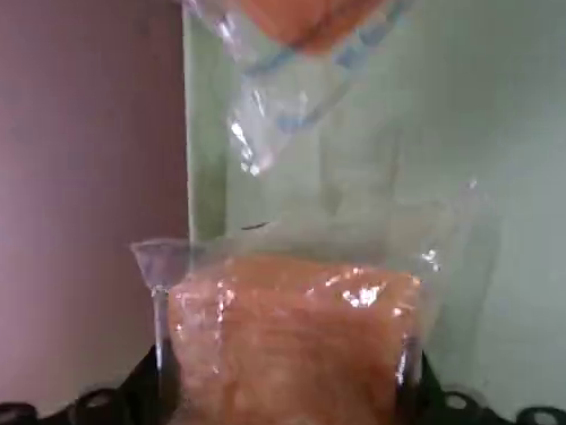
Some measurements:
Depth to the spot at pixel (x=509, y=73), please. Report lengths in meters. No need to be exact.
Roughly 0.12 metres.
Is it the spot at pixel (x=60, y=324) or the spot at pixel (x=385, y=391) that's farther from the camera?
The spot at pixel (x=60, y=324).
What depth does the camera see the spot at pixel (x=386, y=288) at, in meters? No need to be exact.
Roughly 0.11 metres.
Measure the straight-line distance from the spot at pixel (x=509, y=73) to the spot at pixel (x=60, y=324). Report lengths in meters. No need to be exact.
Roughly 0.24 metres.
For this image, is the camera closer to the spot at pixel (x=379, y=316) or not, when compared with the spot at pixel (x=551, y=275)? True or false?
True.
